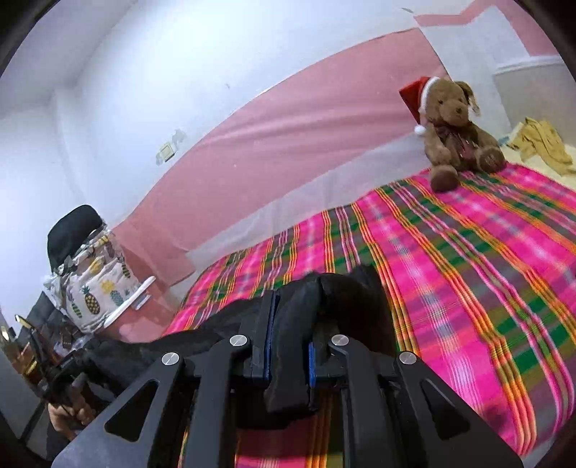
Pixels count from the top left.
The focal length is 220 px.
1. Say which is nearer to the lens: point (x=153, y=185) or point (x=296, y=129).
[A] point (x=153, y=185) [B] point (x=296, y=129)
B
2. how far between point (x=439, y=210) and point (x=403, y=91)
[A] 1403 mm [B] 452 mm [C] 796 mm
B
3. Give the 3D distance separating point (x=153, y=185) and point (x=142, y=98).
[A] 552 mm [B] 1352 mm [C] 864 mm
A
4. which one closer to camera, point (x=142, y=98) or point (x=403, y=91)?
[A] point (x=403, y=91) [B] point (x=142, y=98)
A
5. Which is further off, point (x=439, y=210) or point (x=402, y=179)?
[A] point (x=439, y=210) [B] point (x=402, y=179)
B
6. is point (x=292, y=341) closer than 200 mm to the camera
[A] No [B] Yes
B
